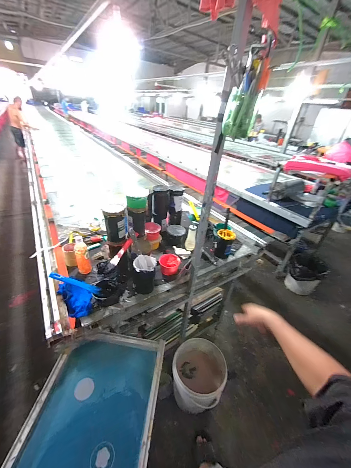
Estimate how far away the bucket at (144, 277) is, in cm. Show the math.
Edges: (145, 254), (141, 294)
Actual size ≈ 19.6 cm
Size in the image = √((145 − 141)² + (294 − 254)²) = 40 px
Focal length ≈ 200 px
Distance = focal length × actual size / size in the image = 200 × 19.6 / 40 = 98.0 cm
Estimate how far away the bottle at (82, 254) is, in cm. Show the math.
Edges: (78, 235), (86, 274)
Actual size ≈ 20.9 cm
Size in the image = √((86 − 78)² + (274 − 235)²) = 40 px
Distance = focal length × actual size / size in the image = 200 × 20.9 / 40 = 104.5 cm
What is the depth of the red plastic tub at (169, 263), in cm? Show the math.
Edges: (158, 262), (181, 262)
Actual size ≈ 12.7 cm
Size in the image = 181 − 158 = 23 px
Distance = focal length × actual size / size in the image = 200 × 12.7 / 23 = 110.4 cm
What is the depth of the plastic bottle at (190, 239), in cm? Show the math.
Edges: (193, 224), (188, 250)
Actual size ≈ 17.2 cm
Size in the image = √((193 − 188)² + (250 − 224)²) = 26 px
Distance = focal length × actual size / size in the image = 200 × 17.2 / 26 = 132.3 cm
